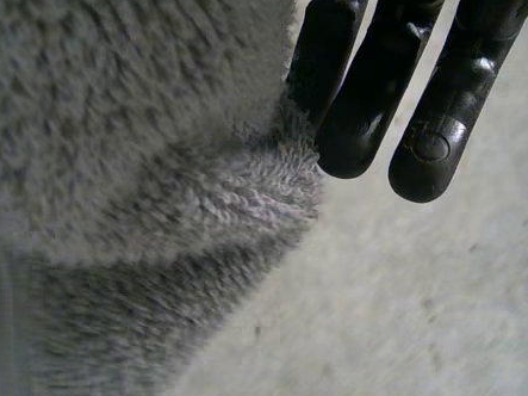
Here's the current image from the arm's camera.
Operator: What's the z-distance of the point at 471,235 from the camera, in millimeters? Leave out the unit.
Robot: 695
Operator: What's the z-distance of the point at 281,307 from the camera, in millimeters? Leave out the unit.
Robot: 595
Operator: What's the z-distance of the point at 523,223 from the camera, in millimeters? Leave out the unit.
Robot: 726
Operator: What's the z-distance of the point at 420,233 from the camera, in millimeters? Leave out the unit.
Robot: 672
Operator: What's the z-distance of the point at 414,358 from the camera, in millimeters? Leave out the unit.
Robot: 631
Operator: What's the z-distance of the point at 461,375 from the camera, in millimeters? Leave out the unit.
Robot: 645
